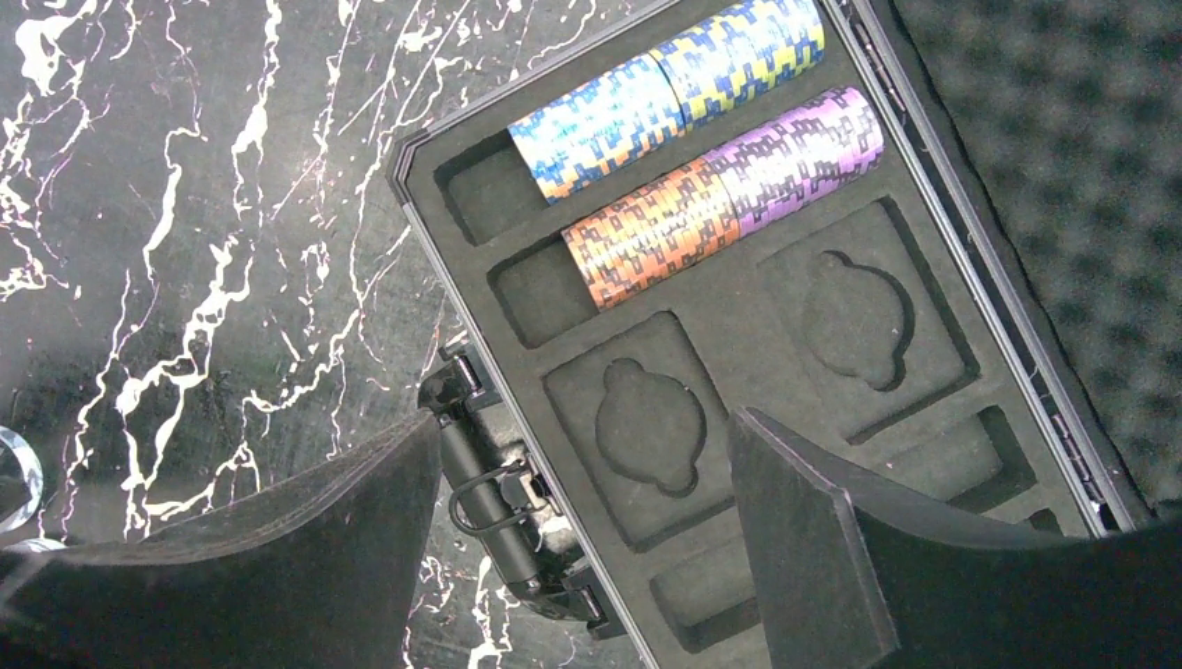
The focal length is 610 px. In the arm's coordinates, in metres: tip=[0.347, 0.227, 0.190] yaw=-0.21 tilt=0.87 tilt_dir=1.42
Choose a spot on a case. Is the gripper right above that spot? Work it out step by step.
Case: at (970, 431)
Where the gripper would land: (603, 379)
Gap right in the image ≈ 0.172 m
Gap up in the image ≈ -0.027 m
Image right, in the arm's axes = (cos(yaw), sin(yaw)) = (cos(-0.21), sin(-0.21)) = (0.978, -0.208)
Image up, in the arm's axes = (-sin(yaw), cos(yaw)) = (0.208, 0.978)
Move = gap right * image right + gap up * image up = 0.172 * (0.978, -0.208) + (-0.027) * (0.208, 0.978) = (0.163, -0.062) m
Goal = tip + move = (0.347, 0.227) + (0.163, -0.062) = (0.510, 0.165) m
Distance to move = sqrt(0.163^2 + (-0.062)^2) = 0.174 m
Lined up (within 0.02 m)? 0.174 >= 0.02, so no
